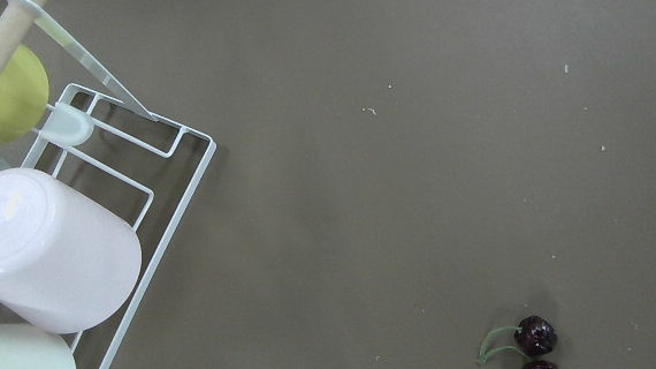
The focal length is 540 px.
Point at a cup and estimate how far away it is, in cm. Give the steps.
Location: (46, 250)
Endpoints: (8, 305), (78, 193)
Size in the image = √((78 − 8)² + (305 − 193)²) = 132 px
Physical size ≈ 6.3 cm
Distance = focal length × physical size ÷ size in the image = 540 × 6.3 ÷ 132 = 25.8 cm
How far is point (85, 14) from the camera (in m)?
0.465
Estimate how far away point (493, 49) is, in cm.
44.7
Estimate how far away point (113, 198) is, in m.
0.413
